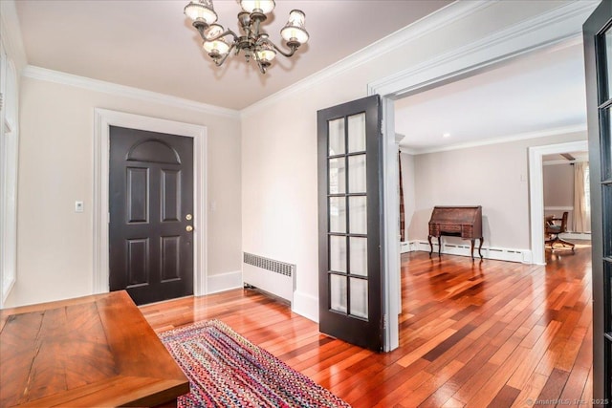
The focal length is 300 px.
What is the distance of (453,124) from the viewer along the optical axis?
493cm

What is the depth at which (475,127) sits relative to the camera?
511 cm

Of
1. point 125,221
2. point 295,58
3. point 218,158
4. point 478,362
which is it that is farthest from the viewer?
point 218,158

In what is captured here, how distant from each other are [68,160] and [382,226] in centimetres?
309

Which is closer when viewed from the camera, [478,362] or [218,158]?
[478,362]

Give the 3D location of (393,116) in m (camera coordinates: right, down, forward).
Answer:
(0.72, -0.72, 2.46)

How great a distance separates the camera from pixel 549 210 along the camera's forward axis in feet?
30.7

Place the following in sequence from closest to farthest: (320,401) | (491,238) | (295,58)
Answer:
1. (320,401)
2. (295,58)
3. (491,238)

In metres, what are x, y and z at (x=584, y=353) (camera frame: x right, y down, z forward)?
(2.07, 1.11, 2.24)

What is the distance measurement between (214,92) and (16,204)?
2.14 m

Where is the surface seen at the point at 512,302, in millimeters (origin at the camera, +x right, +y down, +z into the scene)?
(2339, 1118, 3416)

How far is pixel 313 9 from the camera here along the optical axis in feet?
6.52

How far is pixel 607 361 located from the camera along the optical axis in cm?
128

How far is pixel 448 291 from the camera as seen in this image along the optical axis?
384 cm

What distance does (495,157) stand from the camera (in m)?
5.97

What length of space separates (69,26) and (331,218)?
8.05 ft

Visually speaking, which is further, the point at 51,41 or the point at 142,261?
the point at 142,261

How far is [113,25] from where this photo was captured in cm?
216

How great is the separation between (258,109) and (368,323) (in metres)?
2.83

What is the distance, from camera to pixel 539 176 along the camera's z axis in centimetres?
541

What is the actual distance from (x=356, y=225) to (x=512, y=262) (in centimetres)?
477

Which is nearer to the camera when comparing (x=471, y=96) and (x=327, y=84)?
(x=327, y=84)

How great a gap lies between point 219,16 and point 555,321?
3869 mm
